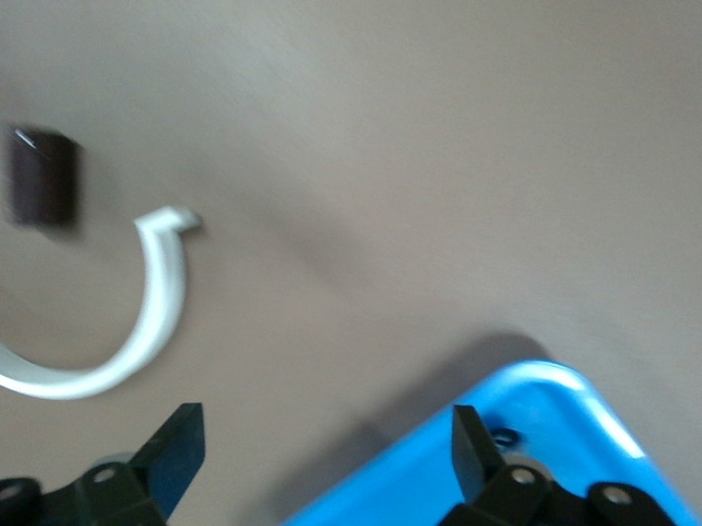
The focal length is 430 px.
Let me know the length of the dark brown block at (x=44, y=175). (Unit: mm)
61 mm
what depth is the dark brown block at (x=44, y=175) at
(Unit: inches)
10.3 in
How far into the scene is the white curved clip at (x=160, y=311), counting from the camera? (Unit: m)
0.266 m
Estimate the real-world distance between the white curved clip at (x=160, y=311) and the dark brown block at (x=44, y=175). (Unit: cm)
11.1 cm
